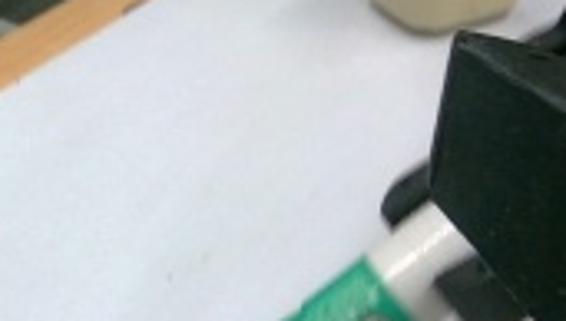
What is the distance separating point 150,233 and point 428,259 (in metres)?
0.19

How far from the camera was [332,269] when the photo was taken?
1.129 ft

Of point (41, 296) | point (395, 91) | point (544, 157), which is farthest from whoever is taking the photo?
point (395, 91)

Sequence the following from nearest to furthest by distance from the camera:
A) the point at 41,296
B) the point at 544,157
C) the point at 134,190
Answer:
the point at 544,157, the point at 41,296, the point at 134,190

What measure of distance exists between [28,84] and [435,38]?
27.5 centimetres

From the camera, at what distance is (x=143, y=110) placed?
448 millimetres

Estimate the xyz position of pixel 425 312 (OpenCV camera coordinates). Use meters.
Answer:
(0.036, 0.039, 0.204)

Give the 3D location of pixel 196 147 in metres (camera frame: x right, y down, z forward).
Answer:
(-0.051, -0.008, 0.418)

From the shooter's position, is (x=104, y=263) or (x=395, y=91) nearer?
(x=104, y=263)

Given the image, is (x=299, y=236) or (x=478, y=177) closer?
(x=478, y=177)

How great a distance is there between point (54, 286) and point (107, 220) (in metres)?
0.05

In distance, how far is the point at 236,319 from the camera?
323 millimetres

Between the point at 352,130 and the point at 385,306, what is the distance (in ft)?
0.74

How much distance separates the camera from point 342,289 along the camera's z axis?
0.696 feet

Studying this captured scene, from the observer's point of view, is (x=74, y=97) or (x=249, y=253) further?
(x=74, y=97)

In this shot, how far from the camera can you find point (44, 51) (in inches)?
21.73

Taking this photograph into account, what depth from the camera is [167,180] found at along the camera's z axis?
0.40 meters

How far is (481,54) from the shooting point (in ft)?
0.34

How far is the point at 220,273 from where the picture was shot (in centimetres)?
34.4

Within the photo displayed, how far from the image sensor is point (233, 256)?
0.35 meters

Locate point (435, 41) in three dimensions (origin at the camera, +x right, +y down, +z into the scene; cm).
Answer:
(9.6, -7.8, 49.5)

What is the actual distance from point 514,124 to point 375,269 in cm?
11.4

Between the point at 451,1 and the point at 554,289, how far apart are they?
0.41 meters
